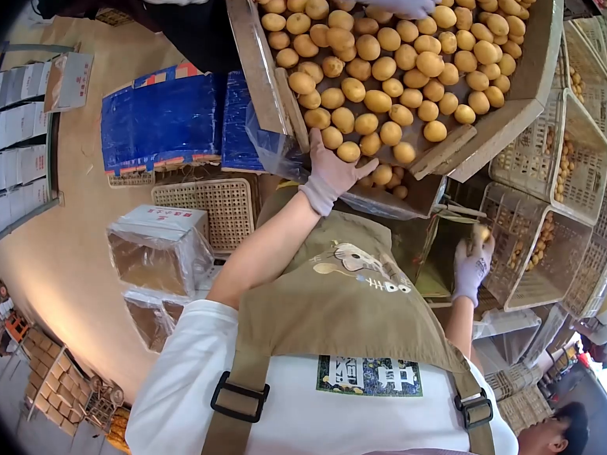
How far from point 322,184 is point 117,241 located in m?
0.913

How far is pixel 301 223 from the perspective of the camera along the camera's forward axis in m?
0.376

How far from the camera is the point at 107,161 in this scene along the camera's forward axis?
84.8 cm

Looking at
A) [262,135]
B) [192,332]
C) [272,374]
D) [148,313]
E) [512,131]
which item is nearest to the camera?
[272,374]

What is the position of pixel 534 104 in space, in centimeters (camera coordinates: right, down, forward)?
(42.4, -23.5, 24.9)

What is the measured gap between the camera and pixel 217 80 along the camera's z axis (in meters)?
0.744

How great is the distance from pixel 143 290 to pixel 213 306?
88.9 centimetres

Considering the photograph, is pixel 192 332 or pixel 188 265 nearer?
pixel 192 332

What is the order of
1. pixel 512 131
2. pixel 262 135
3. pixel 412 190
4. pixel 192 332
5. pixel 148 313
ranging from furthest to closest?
pixel 148 313, pixel 412 190, pixel 262 135, pixel 512 131, pixel 192 332

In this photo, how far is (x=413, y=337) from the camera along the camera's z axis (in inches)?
7.63

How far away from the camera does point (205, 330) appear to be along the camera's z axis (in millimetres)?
219

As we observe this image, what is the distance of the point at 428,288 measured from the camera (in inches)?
29.90

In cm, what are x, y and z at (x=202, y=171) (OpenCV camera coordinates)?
(-49.0, -26.7, 107.5)

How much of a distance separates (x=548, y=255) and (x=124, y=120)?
6.785 ft

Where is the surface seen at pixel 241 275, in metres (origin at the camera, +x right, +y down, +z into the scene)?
(-0.085, 0.065, 0.319)

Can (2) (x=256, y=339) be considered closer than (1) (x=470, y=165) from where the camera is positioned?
Yes

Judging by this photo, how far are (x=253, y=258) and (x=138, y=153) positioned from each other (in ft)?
2.893

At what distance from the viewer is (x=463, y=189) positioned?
84.0 cm

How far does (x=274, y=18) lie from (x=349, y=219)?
414 mm

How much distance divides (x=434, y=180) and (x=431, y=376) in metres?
0.501

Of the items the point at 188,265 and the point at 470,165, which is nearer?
the point at 470,165

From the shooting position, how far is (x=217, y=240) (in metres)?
1.137

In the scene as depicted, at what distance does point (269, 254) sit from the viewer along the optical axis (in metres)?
0.334
